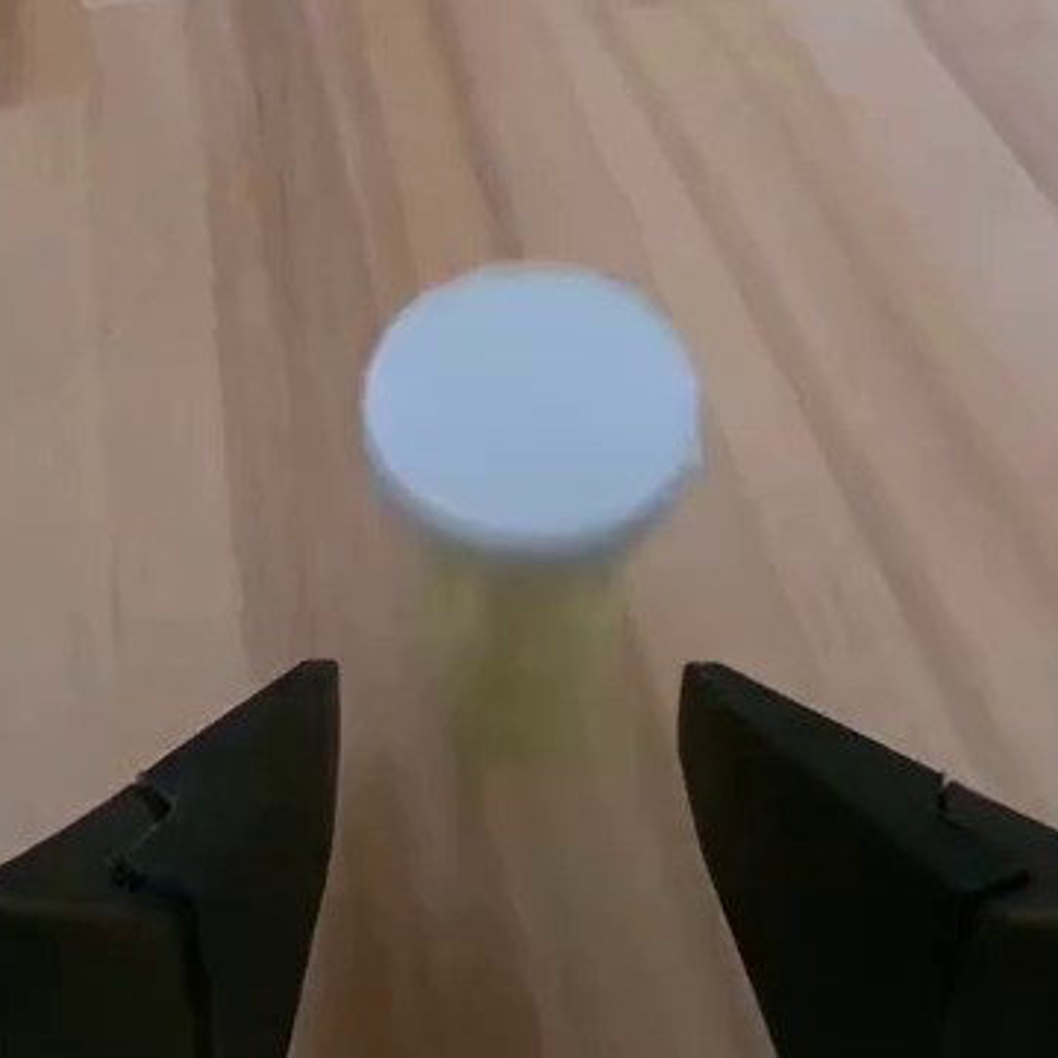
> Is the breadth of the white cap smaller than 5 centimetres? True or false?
True
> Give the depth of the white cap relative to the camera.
Roughly 7.5 centimetres
